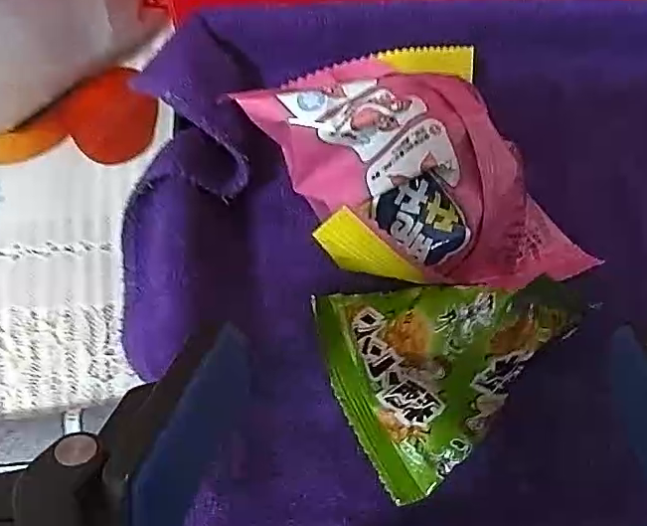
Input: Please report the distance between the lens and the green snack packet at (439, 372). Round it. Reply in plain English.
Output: The green snack packet at (439, 372) lies at roughly 7 inches from the camera.
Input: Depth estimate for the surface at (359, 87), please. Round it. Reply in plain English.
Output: The surface at (359, 87) sits 7 inches from the camera.
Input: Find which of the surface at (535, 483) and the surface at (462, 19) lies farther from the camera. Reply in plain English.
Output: In this photo, of the surface at (535, 483) and the surface at (462, 19), the more distant one is the surface at (462, 19).
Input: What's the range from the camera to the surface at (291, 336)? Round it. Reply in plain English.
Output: In camera coordinates, the surface at (291, 336) has a depth of 8 inches.
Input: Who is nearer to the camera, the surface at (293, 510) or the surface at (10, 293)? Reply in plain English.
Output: Of the surface at (293, 510) and the surface at (10, 293), the lower depth value goes to the surface at (293, 510).
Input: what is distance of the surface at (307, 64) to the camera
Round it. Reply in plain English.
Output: The distance from the camera to the surface at (307, 64) is 9 inches.
